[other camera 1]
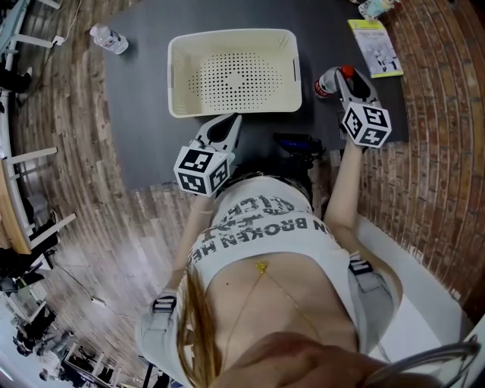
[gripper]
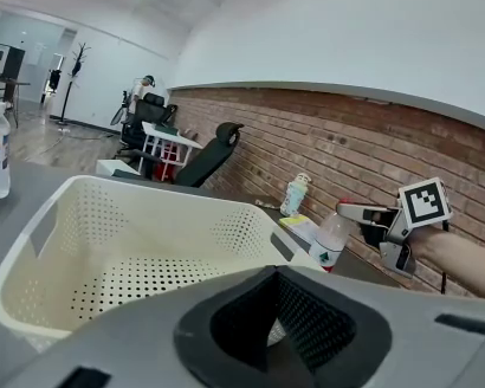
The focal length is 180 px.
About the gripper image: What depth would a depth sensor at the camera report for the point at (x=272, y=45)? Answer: Around 102.4 centimeters
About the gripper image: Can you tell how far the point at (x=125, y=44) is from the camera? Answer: Around 299.4 centimeters
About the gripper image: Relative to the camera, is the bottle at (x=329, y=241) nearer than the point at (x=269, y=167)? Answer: Yes
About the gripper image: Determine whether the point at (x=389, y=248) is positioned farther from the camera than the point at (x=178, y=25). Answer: No
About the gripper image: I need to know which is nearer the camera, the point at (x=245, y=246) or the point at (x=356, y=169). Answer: The point at (x=245, y=246)
